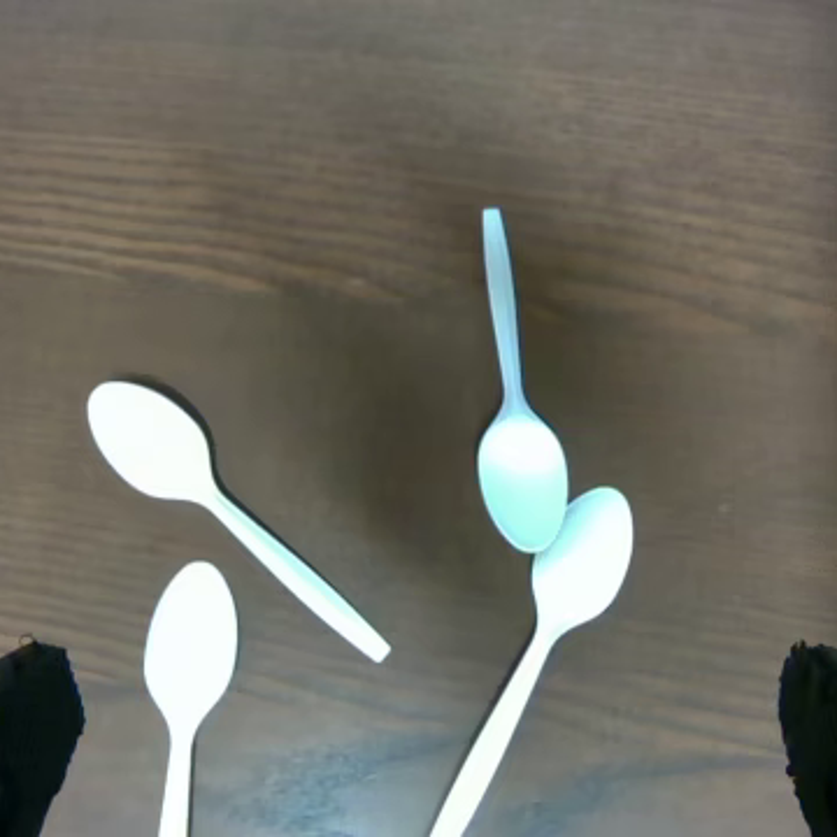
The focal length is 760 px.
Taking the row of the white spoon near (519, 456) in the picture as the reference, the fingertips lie below it.
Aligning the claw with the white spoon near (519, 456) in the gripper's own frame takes 4.2 centimeters to the right and 8.2 centimeters down.
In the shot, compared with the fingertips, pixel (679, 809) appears lower.
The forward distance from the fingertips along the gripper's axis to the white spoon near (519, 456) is 21.0 centimeters.
